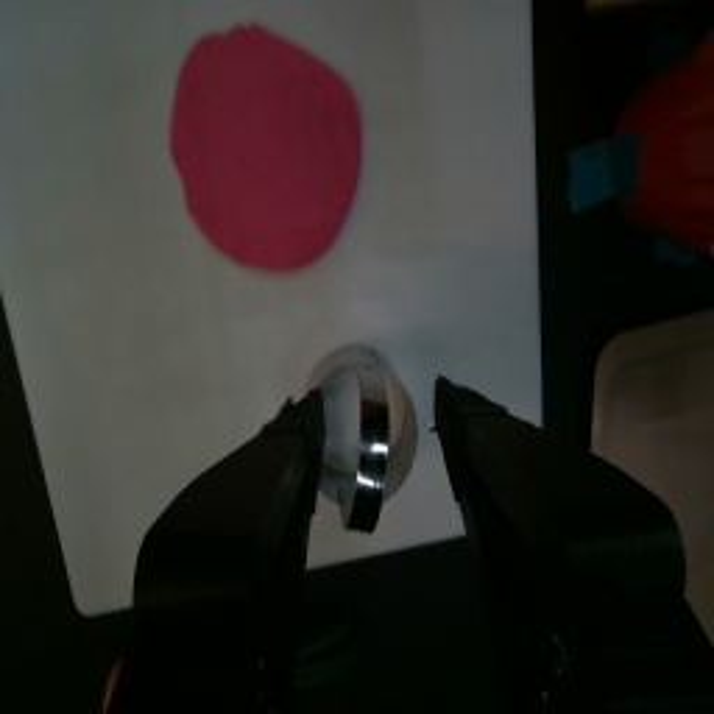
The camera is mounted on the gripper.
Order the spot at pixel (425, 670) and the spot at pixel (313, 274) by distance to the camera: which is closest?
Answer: The spot at pixel (313, 274)
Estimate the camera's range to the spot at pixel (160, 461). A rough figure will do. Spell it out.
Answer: Twenty-four centimetres
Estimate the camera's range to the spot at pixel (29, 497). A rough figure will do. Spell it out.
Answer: Twenty-three centimetres
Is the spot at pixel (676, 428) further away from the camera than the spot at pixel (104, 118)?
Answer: Yes
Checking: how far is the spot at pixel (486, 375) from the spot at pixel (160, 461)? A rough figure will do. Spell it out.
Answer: Nineteen centimetres
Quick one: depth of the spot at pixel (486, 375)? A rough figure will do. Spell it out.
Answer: Twenty-six centimetres
